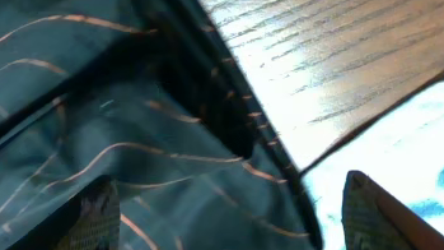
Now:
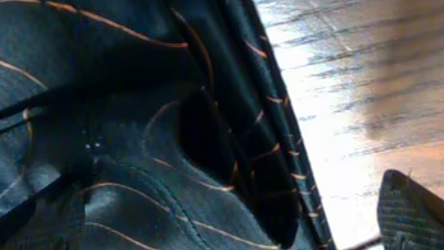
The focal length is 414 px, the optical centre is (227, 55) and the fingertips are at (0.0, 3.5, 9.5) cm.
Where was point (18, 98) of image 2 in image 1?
[49, 88]
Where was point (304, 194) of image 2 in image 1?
[261, 128]
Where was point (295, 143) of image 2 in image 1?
[246, 89]
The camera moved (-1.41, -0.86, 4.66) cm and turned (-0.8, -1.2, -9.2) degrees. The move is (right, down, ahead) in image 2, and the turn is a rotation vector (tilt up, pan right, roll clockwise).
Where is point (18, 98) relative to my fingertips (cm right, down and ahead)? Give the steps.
In image 1: (49, 88)
Lens distortion: small
Corrected for the turn = (49, 88) rotated by (0.8, 1.2, 9.2) degrees = (57, 54)
Disparity in y = 54 − 98 = -44 px
Pixels from centre = 54 − 55 = -1 px
Depth = (focal length × move down − pixels from centre × move ahead) ÷ disparity = (414 × (-0.86) − (-1) × 4.66) ÷ (-44) = (-356.04 − (-4.66)) ÷ (-44) = -351.38 ÷ (-44) = 8.0 cm
Right of the camera = (x − centre x) × depth ÷ focal length = (18 − 227) × 8.0 ÷ 414 = -4.0 cm
Down from the camera = (y − centre y) × depth ÷ focal length = (98 − 55) × 8.0 ÷ 414 = 0.8 cm
From the fingertips = (right, down, depth) − fingertips = (-4.0, 0.8, 8.0) − (0.0, 3.5, 9.5) = (-4.0, -2.7, -1.5) cm
Between the fingers? no
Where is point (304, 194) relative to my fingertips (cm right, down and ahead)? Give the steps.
In image 1: (261, 128)
Lens distortion: small
Corrected for the turn = (261, 128) rotated by (0.8, 1.2, 9.2) degrees = (258, 127)
Disparity in y = 127 − 194 = -67 px
Pixels from centre = 127 − 55 = 72 px
Depth = (focal length × move down − pixels from centre × move ahead) ÷ disparity = (414 × (-0.86) − 72 × 4.66) ÷ (-67) = (-356.04 − 335.52) ÷ (-67) = -691.56 ÷ (-67) = 10.3 cm
Right of the camera = (x − centre x) × depth ÷ focal length = (304 − 227) × 10.3 ÷ 414 = 1.9 cm
Down from the camera = (y − centre y) × depth ÷ focal length = (194 − 55) × 10.3 ÷ 414 = 3.5 cm
From the fingertips = (right, down, depth) − fingertips = (1.9, 3.5, 10.3) − (0.0, 3.5, 9.5) = (1.9, 0.0, 0.8) cm
Between the fingers? maybe
